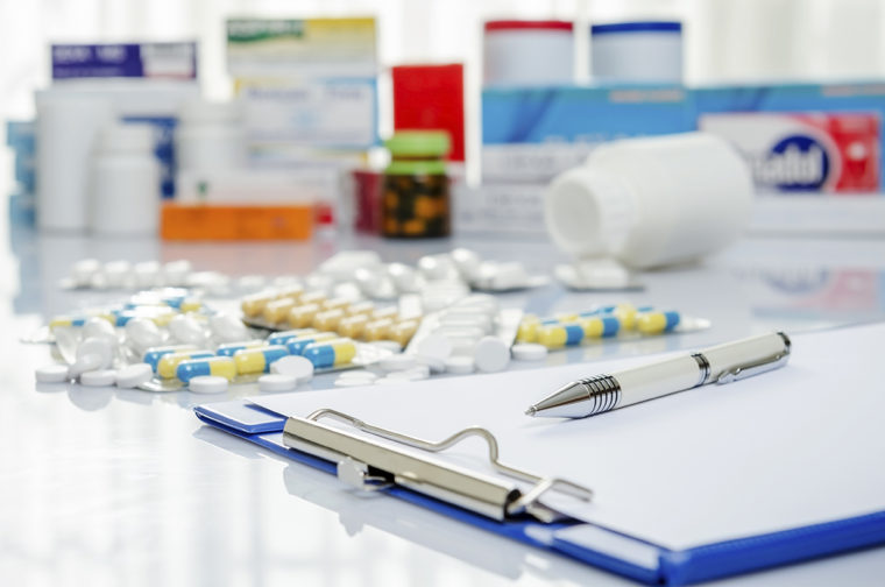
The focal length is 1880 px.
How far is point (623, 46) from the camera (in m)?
1.302
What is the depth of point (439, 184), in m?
1.229
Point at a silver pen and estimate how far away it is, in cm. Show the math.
Pixel: (667, 376)
Opposite edges: (525, 411), (788, 346)
Apparent span = √((788 - 525)² + (411 - 346)²) = 271 px
Actual span ≈ 10.0 cm
Depth = focal length · actual span / apparent span = 1880 · 10.0 / 271 = 69.4 cm
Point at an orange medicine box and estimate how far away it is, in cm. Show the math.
Pixel: (236, 221)
Opposite edges: (161, 221), (312, 221)
Apparent span = 312 - 161 = 151 px
Actual span ≈ 10.0 cm
Depth = focal length · actual span / apparent span = 1880 · 10.0 / 151 = 124.5 cm
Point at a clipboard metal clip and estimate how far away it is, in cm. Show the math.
Pixel: (425, 469)
Opposite edges: (283, 430), (588, 500)
Apparent span = √((588 - 283)² + (500 - 430)²) = 313 px
Actual span ≈ 10.4 cm
Depth = focal length · actual span / apparent span = 1880 · 10.4 / 313 = 62.5 cm
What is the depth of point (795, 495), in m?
0.602
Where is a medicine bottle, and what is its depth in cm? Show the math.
Pixel: (651, 200)
Opposite edges: (546, 217), (751, 184)
Apparent span = √((751 - 546)² + (217 - 184)²) = 208 px
Actual span ≈ 11.7 cm
Depth = focal length · actual span / apparent span = 1880 · 11.7 / 208 = 105.8 cm
